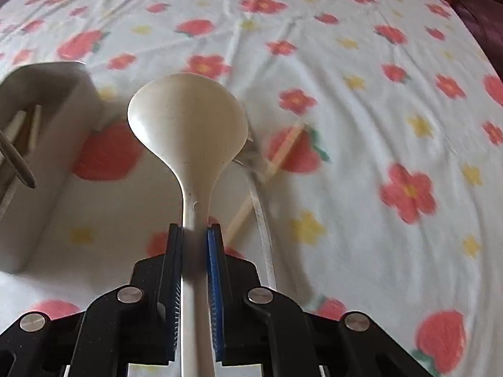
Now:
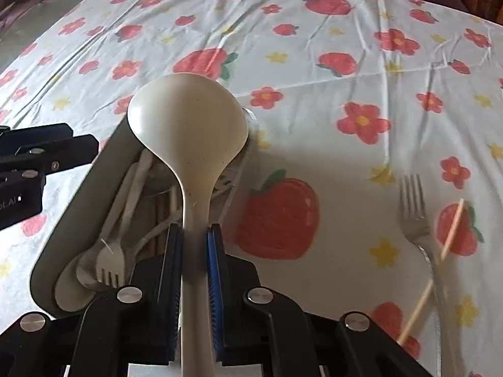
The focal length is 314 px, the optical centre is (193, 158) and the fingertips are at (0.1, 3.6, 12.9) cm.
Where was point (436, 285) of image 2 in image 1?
[260, 199]
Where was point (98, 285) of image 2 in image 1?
out of view
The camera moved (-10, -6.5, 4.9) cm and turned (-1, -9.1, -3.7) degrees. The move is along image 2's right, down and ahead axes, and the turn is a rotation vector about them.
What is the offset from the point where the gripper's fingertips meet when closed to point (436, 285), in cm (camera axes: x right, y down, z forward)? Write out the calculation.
Match in image 1: (260, 199)
Lens distortion: too large to triangulate
Estimated depth: about 17.1 cm
Right of the camera: about 18.6 cm
Down from the camera: about 9.7 cm
Offset = (right, down, depth) - fingertips = (18.6, 9.7, 17.1) - (0.1, 3.6, 12.9) = (18.5, 6.1, 4.2) cm
If I closed now, would that point be between the fingertips? no
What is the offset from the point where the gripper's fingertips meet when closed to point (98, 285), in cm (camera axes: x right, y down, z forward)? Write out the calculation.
Match in image 1: out of view, so can't triangulate
Estimated depth: about 22.4 cm
Right of the camera: about -7.5 cm
Down from the camera: about 10.0 cm
Offset = (right, down, depth) - fingertips = (-7.5, 10.0, 22.4) - (0.1, 3.6, 12.9) = (-7.6, 6.4, 9.5) cm
If I closed now, would that point be between the fingertips? no
